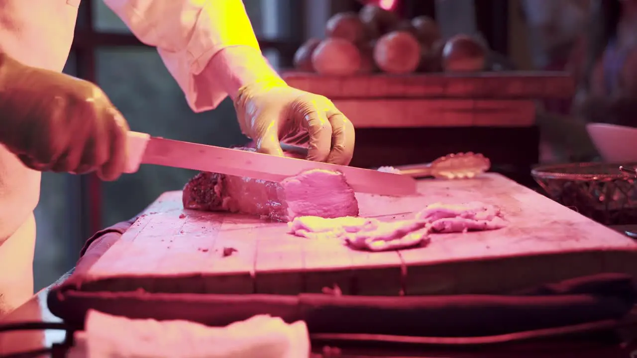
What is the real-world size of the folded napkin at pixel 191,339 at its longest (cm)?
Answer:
20 cm.
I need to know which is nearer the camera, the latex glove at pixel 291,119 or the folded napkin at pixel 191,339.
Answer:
The folded napkin.
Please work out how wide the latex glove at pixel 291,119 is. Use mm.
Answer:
80 mm.
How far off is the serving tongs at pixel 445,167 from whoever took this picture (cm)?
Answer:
129 cm.
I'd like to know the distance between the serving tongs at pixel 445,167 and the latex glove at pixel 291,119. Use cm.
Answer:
30 cm.
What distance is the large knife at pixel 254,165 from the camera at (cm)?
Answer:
99 cm.
